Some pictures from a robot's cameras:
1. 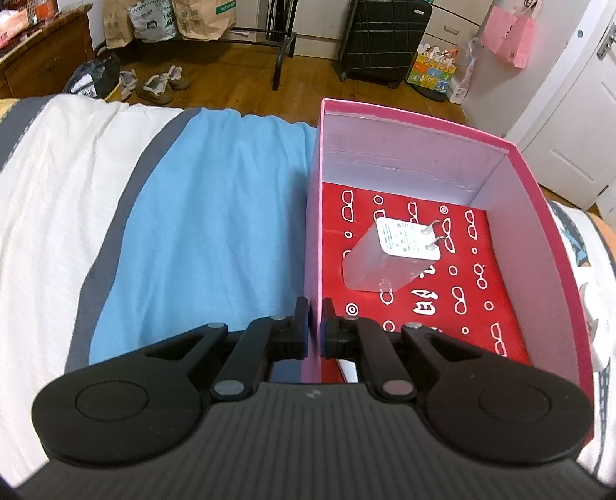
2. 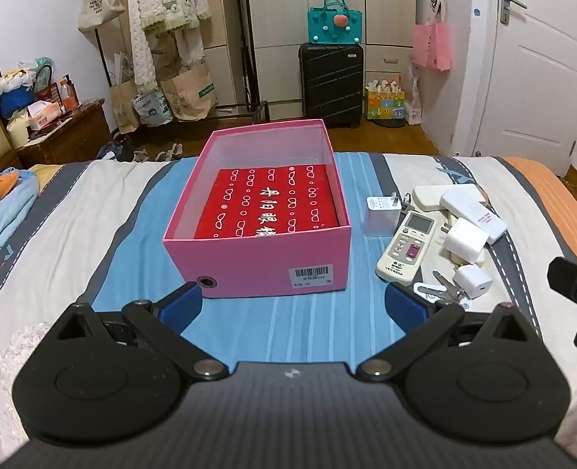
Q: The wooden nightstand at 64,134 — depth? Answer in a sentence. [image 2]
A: The distance from the camera to the wooden nightstand at 64,134 is 831 millimeters.
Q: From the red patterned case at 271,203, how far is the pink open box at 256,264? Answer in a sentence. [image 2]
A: From the red patterned case at 271,203 to the pink open box at 256,264 it is 157 millimeters.
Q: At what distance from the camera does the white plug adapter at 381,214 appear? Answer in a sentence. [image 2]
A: The white plug adapter at 381,214 appears at a camera distance of 379 millimeters.
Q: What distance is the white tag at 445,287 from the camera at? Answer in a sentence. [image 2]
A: Measured from the camera, the white tag at 445,287 is 322 millimeters away.
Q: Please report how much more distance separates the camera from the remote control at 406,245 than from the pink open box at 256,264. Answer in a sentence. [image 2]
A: Depth-wise, the remote control at 406,245 exceeds the pink open box at 256,264 by 60 millimeters.
